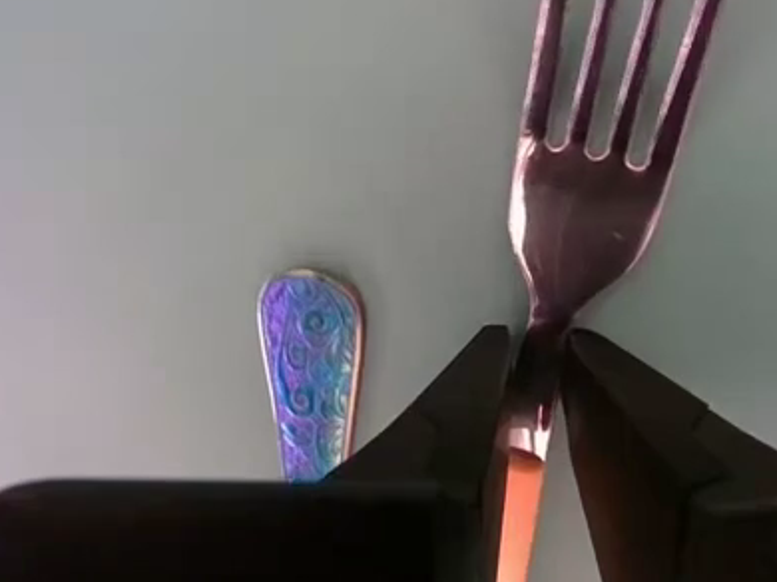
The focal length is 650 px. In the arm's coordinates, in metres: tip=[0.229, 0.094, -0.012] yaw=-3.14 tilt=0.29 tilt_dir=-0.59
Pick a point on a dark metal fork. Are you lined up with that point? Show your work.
Dark metal fork: at (584, 208)
Going straight down, the gripper lands at: (540, 335)
Offset right in the picture ~ 0.008 m
Offset up in the picture ~ 0.024 m
Picture right, in the arm's axes = (cos(yaw), sin(yaw)) = (cos(-3.14), sin(-3.14)) = (-1.000, -0.002)
Picture up, in the arm's axes = (-sin(yaw), cos(yaw)) = (0.002, -1.000)
Move = offset right * picture right + offset up * picture up = 0.008 * (-1.000, -0.002) + 0.024 * (0.002, -1.000) = (-0.008, -0.024) m
Target = tip + move = (0.229, 0.094) + (-0.008, -0.024) = (0.221, 0.070) m
Distance to move = sqrt((-0.008)**2 + (-0.024)**2) = 0.025 m
Lined up (within 0.02 m)? 0.025 >= 0.02, so no
